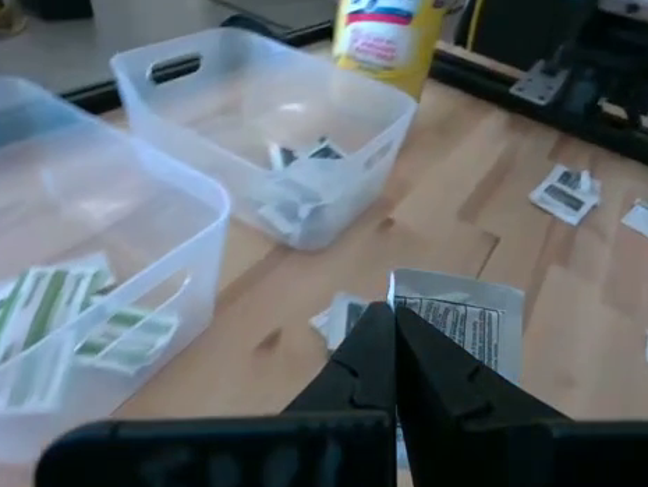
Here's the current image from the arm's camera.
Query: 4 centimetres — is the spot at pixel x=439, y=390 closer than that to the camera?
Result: No
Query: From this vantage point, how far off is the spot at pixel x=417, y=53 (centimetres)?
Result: I'd say 44.6 centimetres.
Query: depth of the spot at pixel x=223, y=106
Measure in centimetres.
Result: Maybe 45.1 centimetres.
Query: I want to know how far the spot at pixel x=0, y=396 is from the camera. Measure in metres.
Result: About 0.159 metres.
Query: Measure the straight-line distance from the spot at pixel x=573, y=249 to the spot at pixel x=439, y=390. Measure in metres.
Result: My estimate is 0.360 metres.
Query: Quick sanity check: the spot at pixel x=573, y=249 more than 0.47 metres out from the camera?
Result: No
